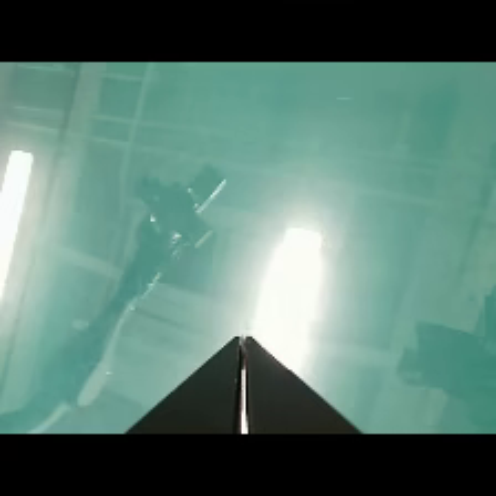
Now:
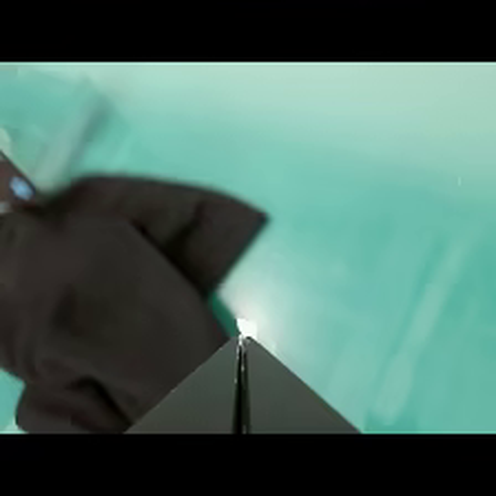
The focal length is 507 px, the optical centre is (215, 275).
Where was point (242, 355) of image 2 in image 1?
on the gripper
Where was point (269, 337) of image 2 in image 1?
[267, 239]
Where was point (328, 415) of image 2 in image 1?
on the gripper
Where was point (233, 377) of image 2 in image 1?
on the gripper
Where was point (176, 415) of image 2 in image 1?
on the gripper
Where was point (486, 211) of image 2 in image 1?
out of view
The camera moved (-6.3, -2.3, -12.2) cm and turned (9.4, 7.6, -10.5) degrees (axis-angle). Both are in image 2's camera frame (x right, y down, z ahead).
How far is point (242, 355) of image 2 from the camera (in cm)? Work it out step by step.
Match in image 1: it moves with the camera, so can't triangulate
Depth ≈ 15.0 cm
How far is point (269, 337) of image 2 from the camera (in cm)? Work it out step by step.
Match in image 1: (267, 239)
Lens distortion: small
Corrected for the turn = (267, 239) rotated by (-9.4, -7.6, 10.5) degrees = (198, 326)
Parallax in x = 198 - 269 = -71 px
Pixels from centre = 198 - 215 = -17 px
Depth = (focal length * move right - pixels from centre * move ahead) / parallax = (507 * (-6.3) - (-17) * (-12.2)) / (-71) = (-3194.1 - 207.4) / (-71) = -3401.5 / (-71) = 47.9 cm
